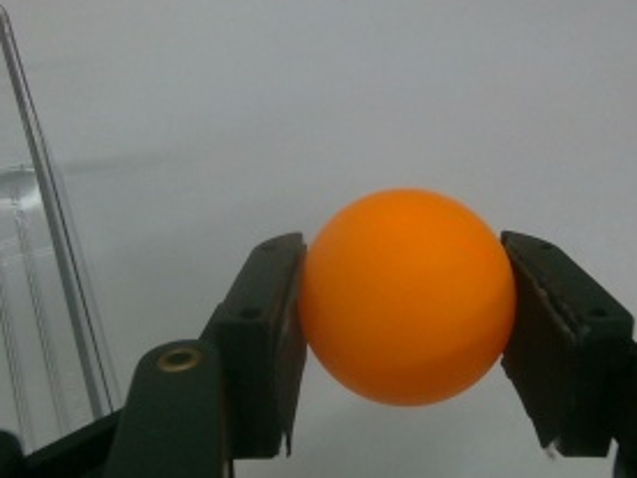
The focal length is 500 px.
Along the camera's viewing axis, the orange ball at (407,299) is 7cm out.
The difference in camera distance, the spot at pixel (222,146) minus the spot at pixel (63,218), is 3cm.
Seen from the camera, the spot at pixel (416,139) lies at a depth of 26cm.
From the look of it, the spot at pixel (451,308) is 7cm from the camera.
The range from the camera to the spot at pixel (386,308) is 7cm.
Comparing the spot at pixel (111,232) and the spot at pixel (405,354), the more distant object is the spot at pixel (111,232).
